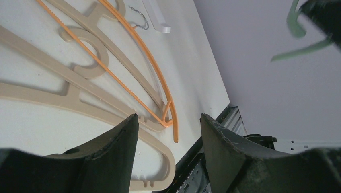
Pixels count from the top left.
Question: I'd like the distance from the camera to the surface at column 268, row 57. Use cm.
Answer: About 64.4 cm

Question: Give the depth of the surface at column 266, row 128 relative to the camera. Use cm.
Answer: About 72.0 cm

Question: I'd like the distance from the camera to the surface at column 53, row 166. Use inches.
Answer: About 1.8 in

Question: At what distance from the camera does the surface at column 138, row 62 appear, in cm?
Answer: About 35.0 cm

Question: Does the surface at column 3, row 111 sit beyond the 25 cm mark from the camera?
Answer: Nope

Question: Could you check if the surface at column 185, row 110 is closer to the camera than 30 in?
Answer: Yep

